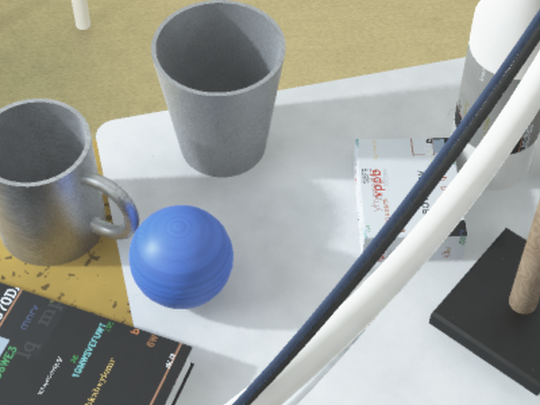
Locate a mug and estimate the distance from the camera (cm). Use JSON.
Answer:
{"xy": [56, 204], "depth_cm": 73.0}

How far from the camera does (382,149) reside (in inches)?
31.66

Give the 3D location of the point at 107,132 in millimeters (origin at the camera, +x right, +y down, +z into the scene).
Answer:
(-119, -51, 851)

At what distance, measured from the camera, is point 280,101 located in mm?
870

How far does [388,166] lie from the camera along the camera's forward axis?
795mm

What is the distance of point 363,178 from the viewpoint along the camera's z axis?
78.8 cm

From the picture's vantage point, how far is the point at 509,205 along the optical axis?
811mm

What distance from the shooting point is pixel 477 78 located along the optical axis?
74.6 cm

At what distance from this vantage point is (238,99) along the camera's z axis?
744mm

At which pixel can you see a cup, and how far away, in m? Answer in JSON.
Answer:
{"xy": [220, 64], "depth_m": 0.827}

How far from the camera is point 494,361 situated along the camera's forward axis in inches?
28.59

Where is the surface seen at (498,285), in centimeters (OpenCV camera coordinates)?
(15.0, 5.4, 75.3)
